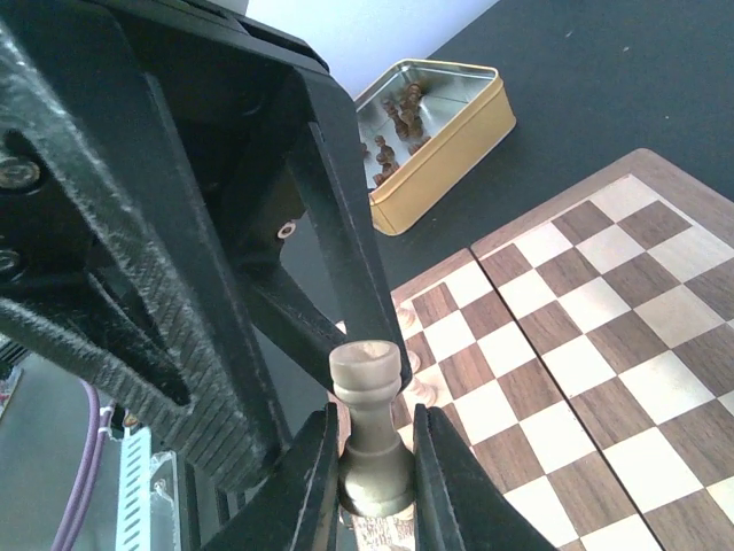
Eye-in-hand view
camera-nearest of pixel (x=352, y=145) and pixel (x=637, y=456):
Pixel (x=352, y=145).
